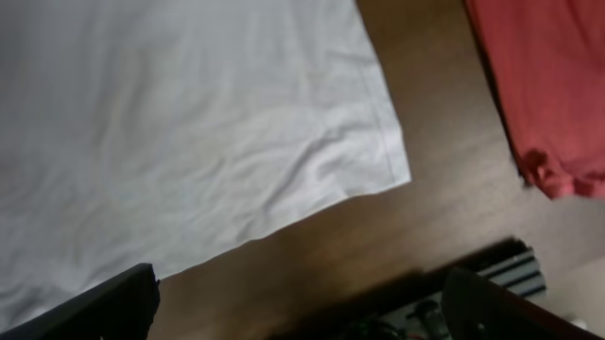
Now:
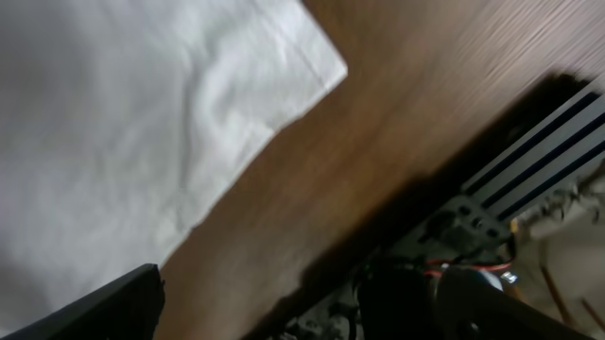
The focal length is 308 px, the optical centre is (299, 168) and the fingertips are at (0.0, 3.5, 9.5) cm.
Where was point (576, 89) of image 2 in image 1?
[522, 251]
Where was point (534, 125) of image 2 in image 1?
[496, 264]
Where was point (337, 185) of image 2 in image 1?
[363, 256]
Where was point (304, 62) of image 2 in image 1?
[387, 165]
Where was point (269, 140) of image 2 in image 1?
[343, 201]
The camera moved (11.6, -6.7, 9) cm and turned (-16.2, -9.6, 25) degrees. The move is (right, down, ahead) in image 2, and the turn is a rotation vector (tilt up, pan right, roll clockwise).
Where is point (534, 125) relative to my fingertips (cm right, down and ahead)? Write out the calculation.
In image 1: (496, 264)
Lens distortion: small
Without the rotation = (496, 264) rotated by (16.2, 9.6, -25) degrees = (582, 68)
Disparity in y = 68 − 125 = -57 px
Pixels from centre = 68 − 168 = -100 px
Depth = (focal length × move down − pixels from centre × move ahead) / disparity = (308 × (-6.7) − (-100) × 9) / (-57) = (-2063.6 − (-900)) / (-57) = -1163.6 / (-57) = 20.4 cm
Right of the camera ≈ 15.8 cm
Down from the camera ≈ -2.9 cm
From the fingertips = (right, down, depth) − fingertips = (15.8, -2.9, 20.4) − (0.0, 3.5, 9.5) = (15.8, -6.4, 10.9) cm
Would the fingertips close on that exact spot? no
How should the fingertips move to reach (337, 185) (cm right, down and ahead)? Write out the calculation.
In image 1: (363, 256)
Lens distortion: small
Without the rotation = (363, 256) rotated by (16.2, 9.6, -25) degrees = (429, 124)
Disparity in x = 429 − 337 = 92 px
Pixels from centre = 429 − 299 = 130 px
Depth = (focal length × move right − pixels from centre × move ahead) / disparity = (308 × 11.6 − 130 × 9) / 92 = (3572.8 − 1170) / 92 = 2402.8 / 92 = 26.1 cm
Right of the camera = (x − centre x) × depth / focal length = (337 − 299) × 26.1 / 308 = 3.2 cm
Down from the camera = (y − centre y) × depth / focal length = (185 − 168) × 26.1 / 308 = 1.4 cm
From the fingertips = (right, down, depth) − fingertips = (3.2, 1.4, 26.1) − (0.0, 3.5, 9.5) = (3.2, -2.1, 16.6) cm
Would the fingertips close on that exact spot? no
